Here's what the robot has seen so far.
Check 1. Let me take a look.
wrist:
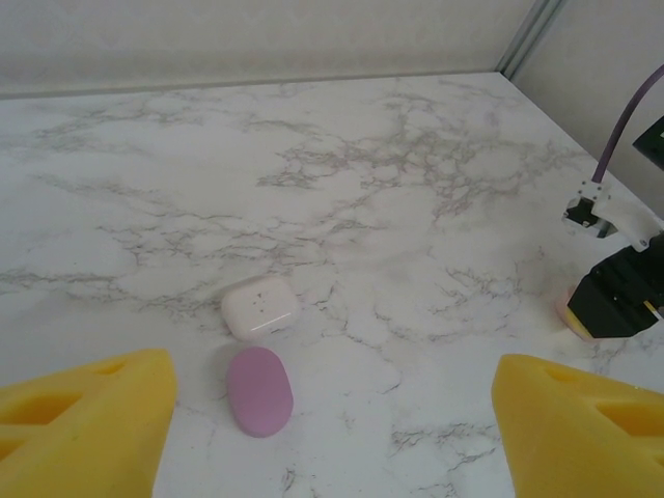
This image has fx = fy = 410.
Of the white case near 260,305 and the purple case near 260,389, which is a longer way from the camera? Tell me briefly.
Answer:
The white case is further.
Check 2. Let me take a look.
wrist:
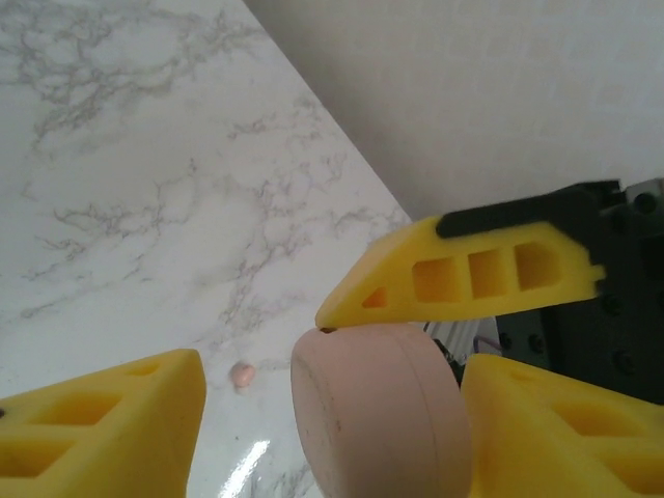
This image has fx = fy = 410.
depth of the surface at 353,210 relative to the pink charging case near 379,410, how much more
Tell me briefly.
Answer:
The surface at 353,210 sits 50.1 cm further back.
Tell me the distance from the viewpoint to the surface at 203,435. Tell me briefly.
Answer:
Depth: 33.5 cm.
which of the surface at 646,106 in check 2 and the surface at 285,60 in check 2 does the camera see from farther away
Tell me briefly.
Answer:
I'd go with the surface at 285,60 in check 2.
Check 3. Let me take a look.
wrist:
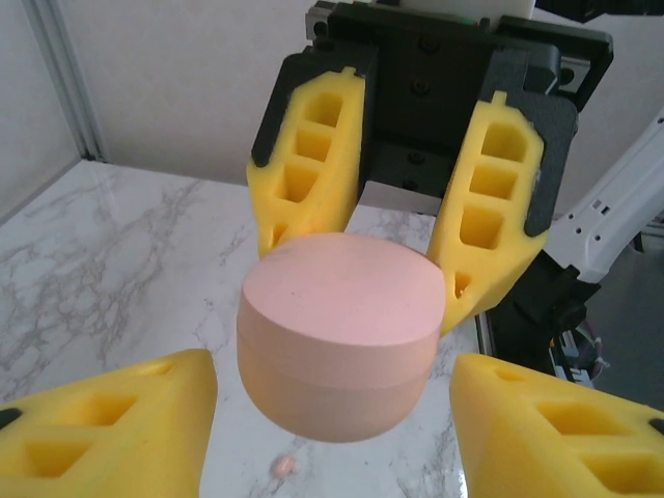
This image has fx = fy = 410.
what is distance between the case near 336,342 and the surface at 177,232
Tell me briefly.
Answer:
Close to 60.8 cm.
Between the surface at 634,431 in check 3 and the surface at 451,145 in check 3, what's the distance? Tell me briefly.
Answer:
Roughly 11.2 cm.
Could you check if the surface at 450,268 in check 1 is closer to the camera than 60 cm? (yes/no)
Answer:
yes
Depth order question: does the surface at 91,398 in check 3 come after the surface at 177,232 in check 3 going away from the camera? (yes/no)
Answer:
no
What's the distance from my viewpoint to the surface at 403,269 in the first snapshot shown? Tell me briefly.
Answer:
Looks like 40.2 cm.
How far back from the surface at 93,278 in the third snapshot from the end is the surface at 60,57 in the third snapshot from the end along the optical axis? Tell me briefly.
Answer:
11.0 cm.
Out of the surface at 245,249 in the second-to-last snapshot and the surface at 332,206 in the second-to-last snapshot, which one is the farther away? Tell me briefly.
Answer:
The surface at 332,206 in the second-to-last snapshot sits farther back.
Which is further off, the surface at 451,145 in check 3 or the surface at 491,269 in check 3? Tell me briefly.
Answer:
The surface at 451,145 in check 3 is more distant.
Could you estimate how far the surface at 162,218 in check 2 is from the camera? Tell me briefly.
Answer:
Looks like 38.5 cm.
